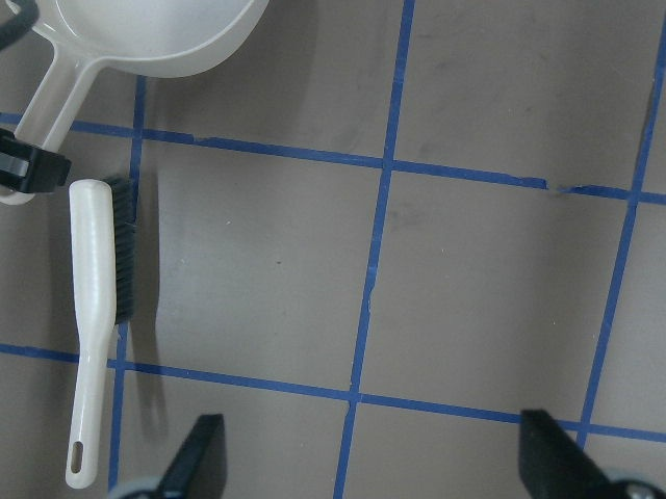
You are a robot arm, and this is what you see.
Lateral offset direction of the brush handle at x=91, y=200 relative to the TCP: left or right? Left!
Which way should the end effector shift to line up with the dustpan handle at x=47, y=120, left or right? Left!
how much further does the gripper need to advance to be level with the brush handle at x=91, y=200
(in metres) Still 0.270 m.
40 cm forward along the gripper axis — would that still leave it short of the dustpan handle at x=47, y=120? no
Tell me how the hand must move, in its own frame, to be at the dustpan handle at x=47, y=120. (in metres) The gripper should go 0.225 m left, 0.136 m up and 0.207 m forward.
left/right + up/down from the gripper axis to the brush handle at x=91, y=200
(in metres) The sideways and vertical offset from the gripper's axis to the brush handle at x=91, y=200 is 0.227 m left and 0.077 m up.
